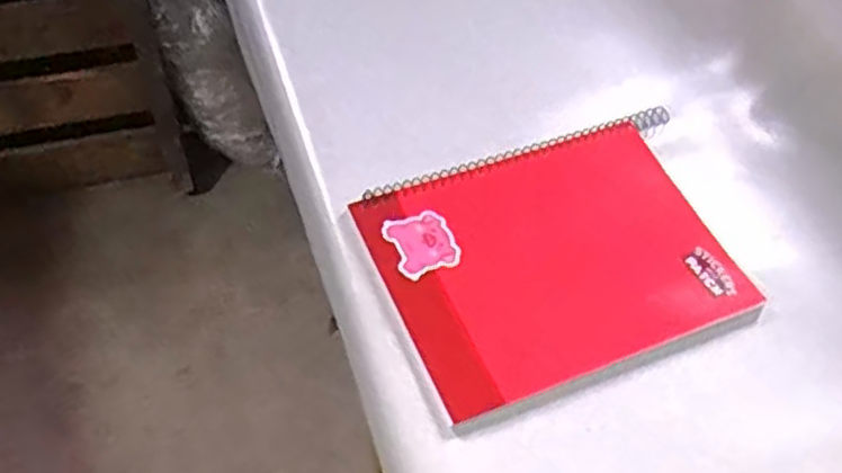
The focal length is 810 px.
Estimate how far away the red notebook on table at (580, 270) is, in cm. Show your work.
Edges: (398, 316), (690, 203)
Actual size ≈ 18.1 cm
Apparent size = √((690 − 398)² + (316 − 203)²) = 313 px
Depth = focal length × actual size ÷ apparent size = 810 × 18.1 ÷ 313 = 46.8 cm
